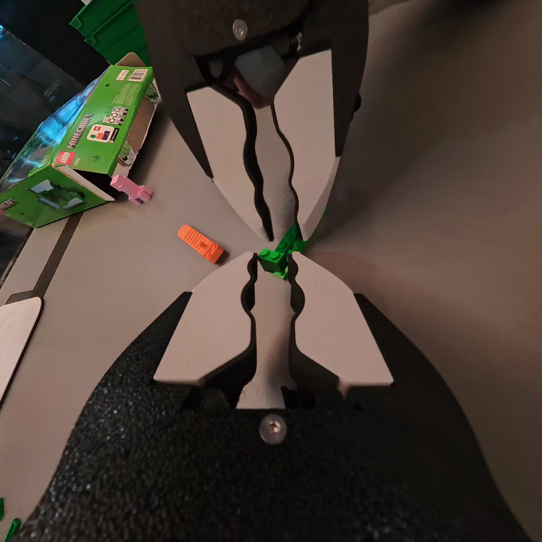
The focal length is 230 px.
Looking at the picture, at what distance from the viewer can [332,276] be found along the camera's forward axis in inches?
4.13

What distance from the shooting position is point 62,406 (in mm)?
217

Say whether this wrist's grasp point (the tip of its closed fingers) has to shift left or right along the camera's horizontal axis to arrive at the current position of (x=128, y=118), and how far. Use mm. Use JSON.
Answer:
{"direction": "left", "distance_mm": 204}

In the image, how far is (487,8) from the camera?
17.6cm

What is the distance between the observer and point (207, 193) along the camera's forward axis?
0.247 m

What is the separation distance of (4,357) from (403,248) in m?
0.476

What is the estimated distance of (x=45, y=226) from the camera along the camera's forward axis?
0.444m

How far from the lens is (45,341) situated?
0.276 meters

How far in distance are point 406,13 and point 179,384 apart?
0.350m

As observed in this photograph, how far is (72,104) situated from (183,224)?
385 mm

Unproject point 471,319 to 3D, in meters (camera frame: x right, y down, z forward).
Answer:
(0.097, 0.024, 0.110)

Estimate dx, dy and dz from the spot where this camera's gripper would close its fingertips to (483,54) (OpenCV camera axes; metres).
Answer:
(0.151, -0.146, 0.019)

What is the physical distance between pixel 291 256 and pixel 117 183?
0.267 metres

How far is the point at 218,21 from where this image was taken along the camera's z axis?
0.295 ft

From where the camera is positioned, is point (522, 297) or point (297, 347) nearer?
point (297, 347)

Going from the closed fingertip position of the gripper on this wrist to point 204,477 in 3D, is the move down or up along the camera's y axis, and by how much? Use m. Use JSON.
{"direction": "down", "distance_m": 0.048}

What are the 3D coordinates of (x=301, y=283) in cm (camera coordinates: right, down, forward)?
(1.3, 0.5, 10.0)

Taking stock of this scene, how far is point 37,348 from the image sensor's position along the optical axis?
0.278m

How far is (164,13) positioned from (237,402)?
19.6 centimetres

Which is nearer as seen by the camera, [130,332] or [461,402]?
[461,402]

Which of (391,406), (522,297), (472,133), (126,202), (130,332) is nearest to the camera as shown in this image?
(391,406)

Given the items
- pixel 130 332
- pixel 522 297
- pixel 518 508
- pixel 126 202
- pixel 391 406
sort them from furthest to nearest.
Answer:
pixel 126 202 → pixel 130 332 → pixel 522 297 → pixel 518 508 → pixel 391 406

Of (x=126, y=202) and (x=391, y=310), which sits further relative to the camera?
(x=126, y=202)

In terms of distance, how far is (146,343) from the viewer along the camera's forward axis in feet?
0.239

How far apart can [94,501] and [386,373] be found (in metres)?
0.069

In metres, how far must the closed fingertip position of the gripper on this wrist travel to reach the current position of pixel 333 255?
0.043

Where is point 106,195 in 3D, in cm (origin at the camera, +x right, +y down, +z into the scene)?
(-23.2, -10.6, 32.0)
